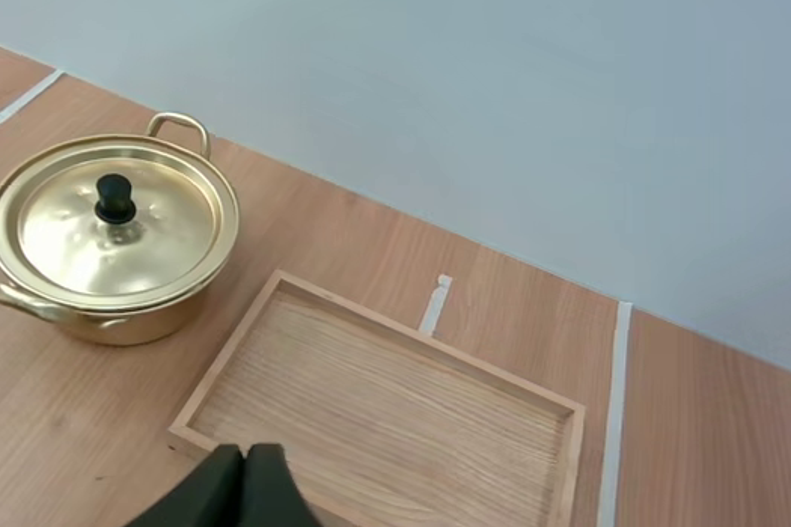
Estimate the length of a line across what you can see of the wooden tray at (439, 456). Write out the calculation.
True span: about 25.9 cm
Edges: (222, 350), (569, 522)
Apparent span = sqrt((569 - 222)^2 + (522 - 350)^2) = 387 px
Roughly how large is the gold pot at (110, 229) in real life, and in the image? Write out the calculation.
True span: about 16.2 cm
Edges: (5, 273), (237, 202)
Apparent span = sqrt((237 - 5)^2 + (273 - 202)^2) = 243 px
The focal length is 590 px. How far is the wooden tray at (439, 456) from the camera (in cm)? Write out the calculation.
Depth = focal length * true span / apparent span = 590 * 25.9 / 387 = 39.5 cm
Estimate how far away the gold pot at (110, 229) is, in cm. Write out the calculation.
Depth = focal length * true span / apparent span = 590 * 16.2 / 243 = 39.3 cm
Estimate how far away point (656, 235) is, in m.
0.478
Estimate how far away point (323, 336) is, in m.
0.453
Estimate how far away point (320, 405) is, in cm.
41.8
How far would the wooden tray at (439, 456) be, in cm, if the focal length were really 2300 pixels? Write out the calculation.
Depth = focal length * true span / apparent span = 2300 * 25.9 / 387 = 153.9 cm
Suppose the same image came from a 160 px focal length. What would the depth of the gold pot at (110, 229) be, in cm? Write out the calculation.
Depth = focal length * true span / apparent span = 160 * 16.2 / 243 = 10.7 cm
